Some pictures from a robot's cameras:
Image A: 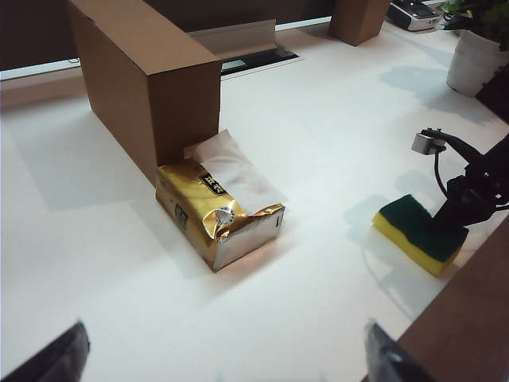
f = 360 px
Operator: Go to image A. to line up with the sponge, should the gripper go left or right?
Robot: right
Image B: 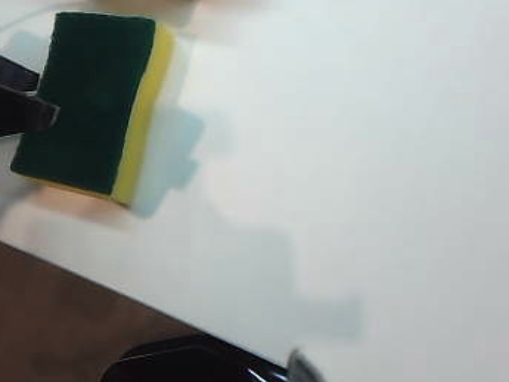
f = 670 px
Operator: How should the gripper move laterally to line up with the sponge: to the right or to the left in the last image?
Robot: left
